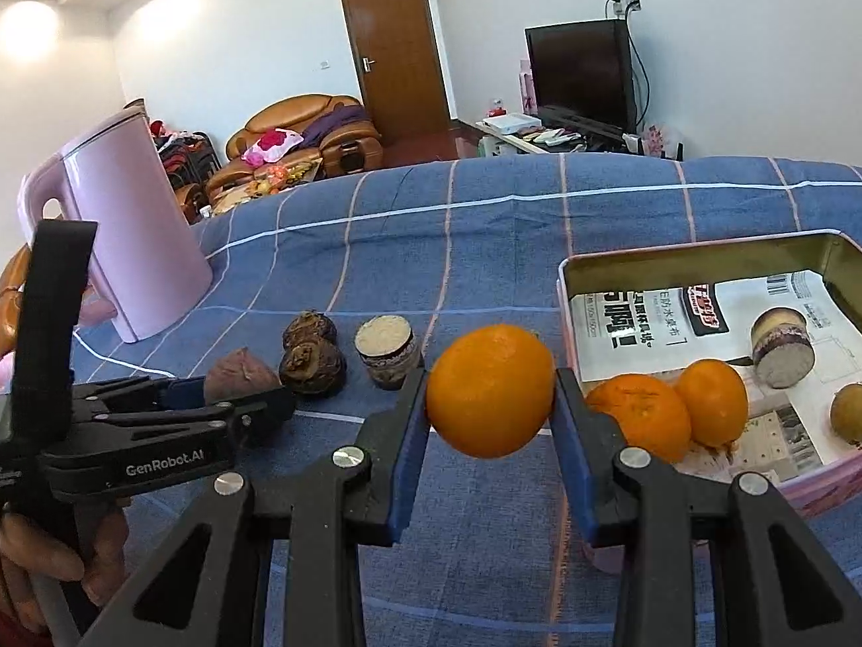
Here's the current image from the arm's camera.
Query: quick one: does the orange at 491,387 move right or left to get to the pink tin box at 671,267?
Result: right
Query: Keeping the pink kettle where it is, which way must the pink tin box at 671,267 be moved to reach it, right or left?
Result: left
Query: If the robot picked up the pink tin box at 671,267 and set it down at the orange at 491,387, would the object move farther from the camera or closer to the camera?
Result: closer
